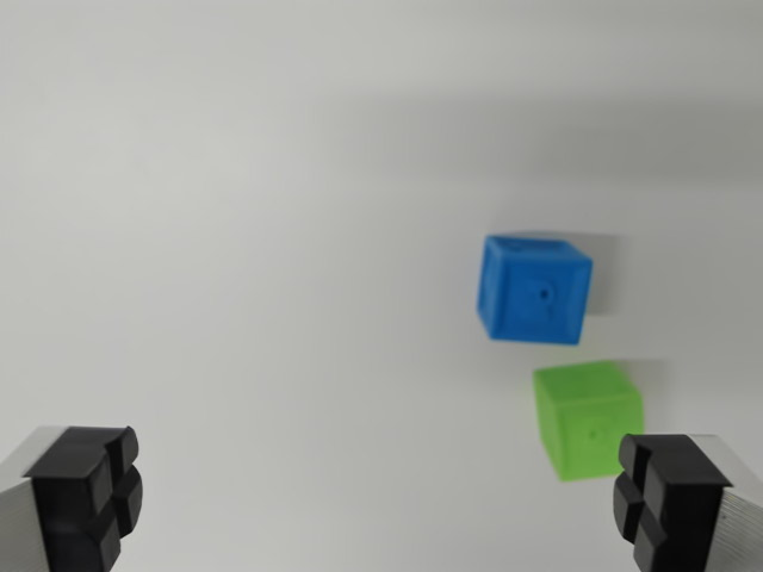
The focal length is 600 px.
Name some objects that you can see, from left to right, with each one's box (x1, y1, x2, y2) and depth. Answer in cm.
- blue cube: [478, 236, 593, 344], 35.7 cm
- green cube: [534, 361, 644, 481], 37.6 cm

